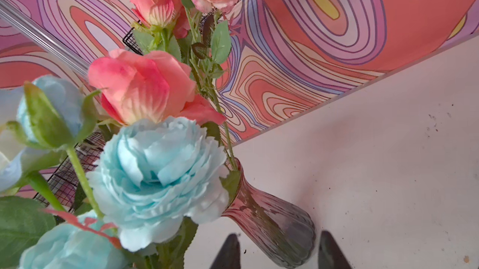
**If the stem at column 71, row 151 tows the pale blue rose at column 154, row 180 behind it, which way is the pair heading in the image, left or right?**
Left.

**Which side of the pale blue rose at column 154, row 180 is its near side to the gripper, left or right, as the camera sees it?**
Right.

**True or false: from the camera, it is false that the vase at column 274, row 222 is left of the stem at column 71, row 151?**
True.

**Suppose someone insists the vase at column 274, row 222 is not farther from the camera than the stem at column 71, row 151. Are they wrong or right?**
Wrong.

